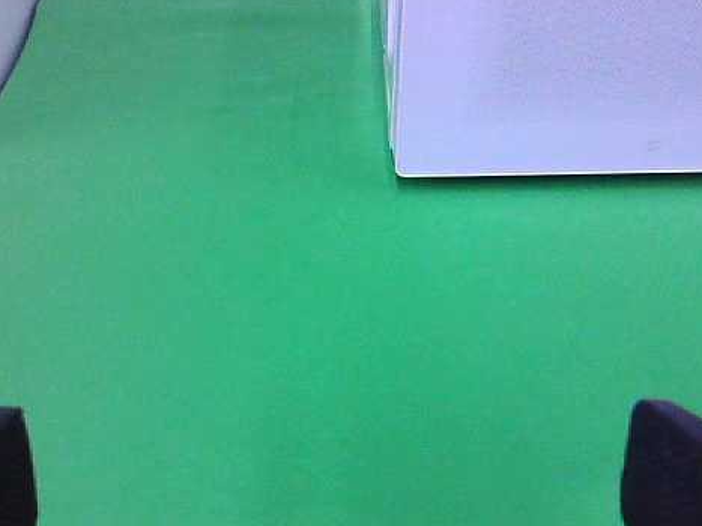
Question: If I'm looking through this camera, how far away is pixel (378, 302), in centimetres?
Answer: 45.8

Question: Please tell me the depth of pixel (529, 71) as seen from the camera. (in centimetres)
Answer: 46.1

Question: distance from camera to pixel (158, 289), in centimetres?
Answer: 47.3

